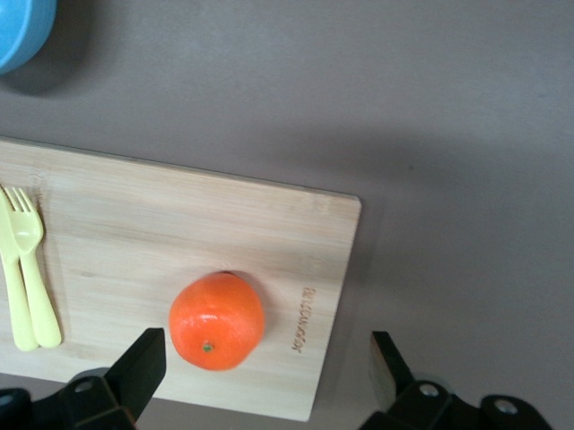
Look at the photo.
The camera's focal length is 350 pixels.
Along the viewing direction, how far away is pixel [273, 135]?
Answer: 0.274 metres.
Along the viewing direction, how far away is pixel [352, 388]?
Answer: 0.352 metres.
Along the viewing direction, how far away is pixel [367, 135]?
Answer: 0.272 metres.
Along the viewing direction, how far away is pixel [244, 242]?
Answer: 0.291 metres.
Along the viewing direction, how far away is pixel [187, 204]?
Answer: 0.282 metres.
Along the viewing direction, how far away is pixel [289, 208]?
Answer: 0.279 metres.
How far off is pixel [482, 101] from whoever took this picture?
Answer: 0.262 metres.
